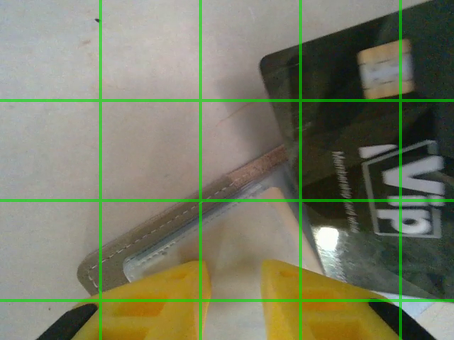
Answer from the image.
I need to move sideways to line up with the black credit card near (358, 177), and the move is 0.03 metres to the right.
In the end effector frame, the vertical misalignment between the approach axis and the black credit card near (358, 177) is 0.04 metres up.
